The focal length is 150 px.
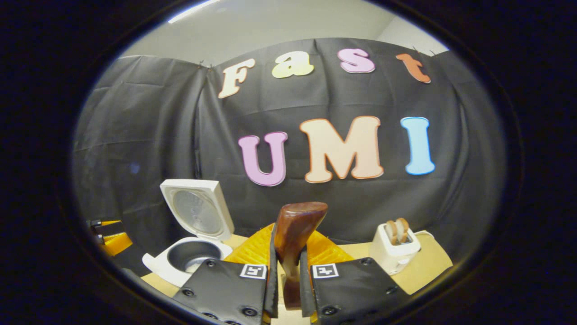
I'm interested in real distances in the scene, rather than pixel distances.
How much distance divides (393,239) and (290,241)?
0.455 meters

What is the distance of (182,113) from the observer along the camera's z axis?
2.088 feet

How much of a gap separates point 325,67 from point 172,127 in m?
0.981

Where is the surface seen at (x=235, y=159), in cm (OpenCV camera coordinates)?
(-28.1, -3.6, 72.6)

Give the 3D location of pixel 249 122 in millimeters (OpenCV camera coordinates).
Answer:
(-200, -254, 704)

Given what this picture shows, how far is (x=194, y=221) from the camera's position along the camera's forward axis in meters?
0.358

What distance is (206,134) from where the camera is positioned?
770 millimetres

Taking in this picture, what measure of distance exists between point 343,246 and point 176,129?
1138 mm

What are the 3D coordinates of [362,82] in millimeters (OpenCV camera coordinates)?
(384, -488, 556)

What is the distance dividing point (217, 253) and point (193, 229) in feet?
0.405

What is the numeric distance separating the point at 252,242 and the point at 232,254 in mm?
23

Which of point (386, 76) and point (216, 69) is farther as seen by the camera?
point (216, 69)

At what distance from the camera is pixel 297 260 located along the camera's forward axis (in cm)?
9.0

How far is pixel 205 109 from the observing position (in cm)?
73.6

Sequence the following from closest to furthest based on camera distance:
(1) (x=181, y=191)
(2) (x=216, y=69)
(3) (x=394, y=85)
(1) (x=181, y=191) < (3) (x=394, y=85) < (2) (x=216, y=69)

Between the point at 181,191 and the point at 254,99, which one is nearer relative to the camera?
the point at 181,191

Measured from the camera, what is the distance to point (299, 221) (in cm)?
8.0

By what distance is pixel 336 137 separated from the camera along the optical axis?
60.3 centimetres

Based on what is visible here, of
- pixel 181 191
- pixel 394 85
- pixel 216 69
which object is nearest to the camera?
pixel 181 191

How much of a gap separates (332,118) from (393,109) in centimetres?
33.1

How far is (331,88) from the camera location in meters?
0.601

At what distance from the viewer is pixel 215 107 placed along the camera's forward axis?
29.40 inches

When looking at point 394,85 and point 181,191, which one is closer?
point 181,191
